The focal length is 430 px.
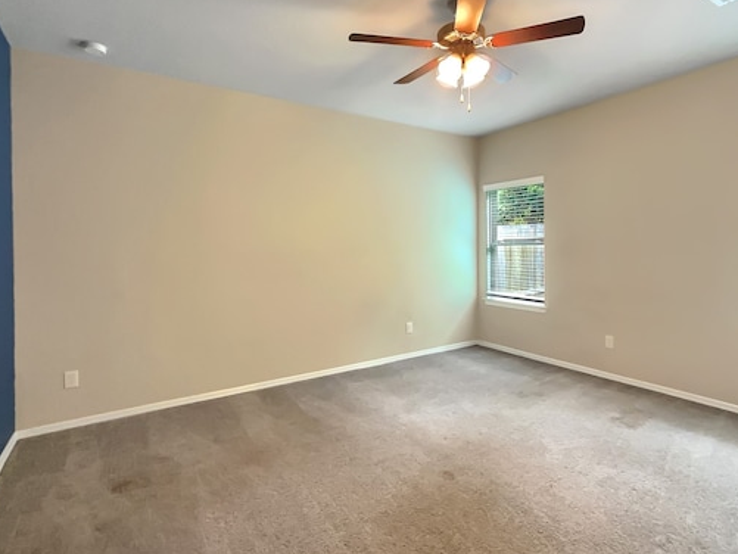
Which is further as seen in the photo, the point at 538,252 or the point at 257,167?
the point at 538,252

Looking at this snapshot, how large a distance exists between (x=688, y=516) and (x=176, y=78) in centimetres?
449

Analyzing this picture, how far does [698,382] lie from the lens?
3.28 metres

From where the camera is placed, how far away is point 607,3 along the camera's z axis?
2.37 m

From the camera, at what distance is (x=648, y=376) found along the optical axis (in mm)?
3640

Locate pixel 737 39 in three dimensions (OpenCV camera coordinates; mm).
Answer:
(2491, -1605, 2712)

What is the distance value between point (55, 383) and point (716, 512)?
4213 millimetres

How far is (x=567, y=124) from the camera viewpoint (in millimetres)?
4266

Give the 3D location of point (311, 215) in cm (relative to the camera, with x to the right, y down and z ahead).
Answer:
(-55, -60, 430)

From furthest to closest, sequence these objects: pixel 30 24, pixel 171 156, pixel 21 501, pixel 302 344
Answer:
pixel 302 344 → pixel 171 156 → pixel 30 24 → pixel 21 501

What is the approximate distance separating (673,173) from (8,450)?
5.29 m

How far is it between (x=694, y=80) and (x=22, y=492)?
5281 mm

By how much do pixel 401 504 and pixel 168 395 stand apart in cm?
241

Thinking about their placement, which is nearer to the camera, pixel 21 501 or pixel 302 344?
pixel 21 501

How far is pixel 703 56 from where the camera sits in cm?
298

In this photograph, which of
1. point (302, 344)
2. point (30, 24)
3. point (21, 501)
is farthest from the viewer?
point (302, 344)

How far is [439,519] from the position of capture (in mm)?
2003

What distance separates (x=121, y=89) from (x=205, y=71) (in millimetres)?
636

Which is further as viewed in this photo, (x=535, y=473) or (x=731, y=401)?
(x=731, y=401)

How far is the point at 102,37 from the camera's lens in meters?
2.98

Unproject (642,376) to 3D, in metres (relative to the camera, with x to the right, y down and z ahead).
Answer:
(2.52, 0.91, 3.69)

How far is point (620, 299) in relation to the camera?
12.7ft

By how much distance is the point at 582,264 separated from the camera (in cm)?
420
